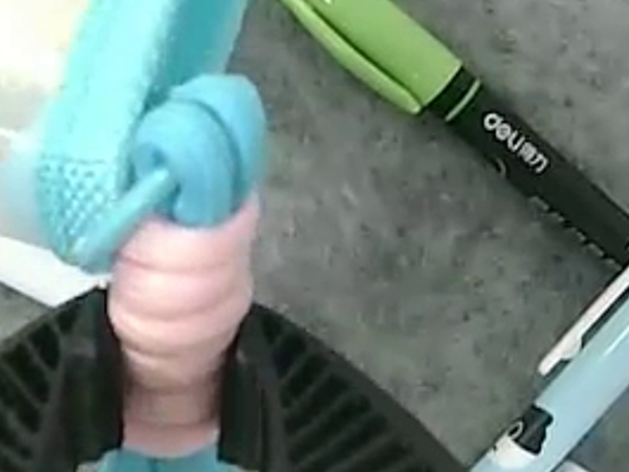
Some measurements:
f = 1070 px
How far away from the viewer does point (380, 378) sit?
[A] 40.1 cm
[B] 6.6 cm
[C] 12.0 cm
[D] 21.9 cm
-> D
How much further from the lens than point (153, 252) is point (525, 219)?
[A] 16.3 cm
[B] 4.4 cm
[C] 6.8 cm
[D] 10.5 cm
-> D
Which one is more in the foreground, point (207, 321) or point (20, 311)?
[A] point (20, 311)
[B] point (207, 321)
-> B
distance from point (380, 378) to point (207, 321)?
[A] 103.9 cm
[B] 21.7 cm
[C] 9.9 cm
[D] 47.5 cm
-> C
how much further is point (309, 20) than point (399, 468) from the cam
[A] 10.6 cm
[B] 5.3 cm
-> A
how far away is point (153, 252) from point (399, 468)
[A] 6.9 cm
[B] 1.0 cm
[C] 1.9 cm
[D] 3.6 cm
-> D
